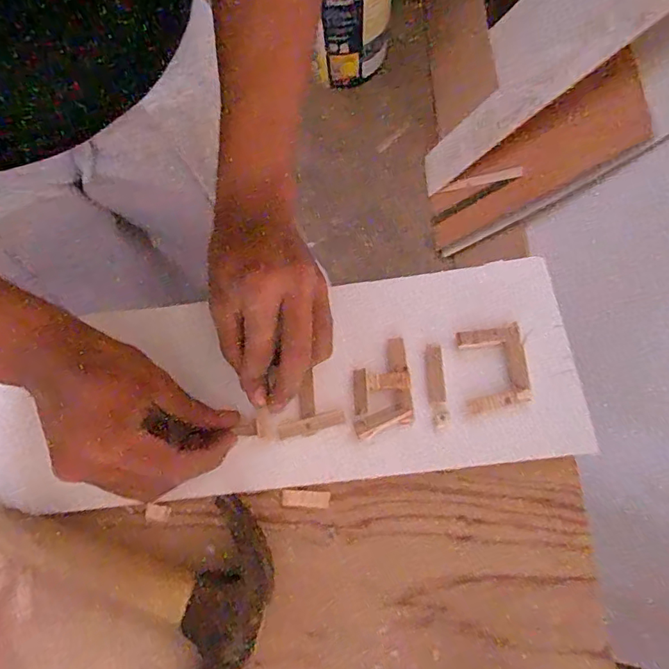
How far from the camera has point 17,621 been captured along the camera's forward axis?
1.039ft

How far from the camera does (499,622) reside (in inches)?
12.07

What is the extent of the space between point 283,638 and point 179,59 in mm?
444

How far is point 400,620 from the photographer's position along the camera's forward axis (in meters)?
0.310

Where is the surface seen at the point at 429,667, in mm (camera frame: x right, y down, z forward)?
(60, 211, 300)

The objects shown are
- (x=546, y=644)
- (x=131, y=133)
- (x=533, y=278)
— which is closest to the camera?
(x=546, y=644)

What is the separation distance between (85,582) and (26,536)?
2.06 inches

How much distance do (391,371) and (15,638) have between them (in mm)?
309

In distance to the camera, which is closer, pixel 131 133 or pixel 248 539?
pixel 248 539

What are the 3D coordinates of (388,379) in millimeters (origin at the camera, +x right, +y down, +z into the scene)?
(39, 32, 343)

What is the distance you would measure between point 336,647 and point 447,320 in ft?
0.765

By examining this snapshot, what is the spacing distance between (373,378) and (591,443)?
152 millimetres

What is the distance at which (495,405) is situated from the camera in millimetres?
329

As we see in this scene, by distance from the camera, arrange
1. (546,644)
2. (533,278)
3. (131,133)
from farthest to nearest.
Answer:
1. (131,133)
2. (533,278)
3. (546,644)

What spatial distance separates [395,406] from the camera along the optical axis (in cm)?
33.5

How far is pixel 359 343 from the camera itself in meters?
0.353

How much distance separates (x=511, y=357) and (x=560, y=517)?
0.364ft

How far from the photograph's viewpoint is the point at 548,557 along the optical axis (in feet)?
1.027

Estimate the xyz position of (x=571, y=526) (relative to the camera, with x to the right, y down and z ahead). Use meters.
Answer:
(0.157, 0.127, 0.314)

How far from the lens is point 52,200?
17.69 inches

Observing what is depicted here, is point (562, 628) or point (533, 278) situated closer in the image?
point (562, 628)

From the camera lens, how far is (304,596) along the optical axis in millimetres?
321

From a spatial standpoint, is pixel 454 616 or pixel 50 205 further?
pixel 50 205
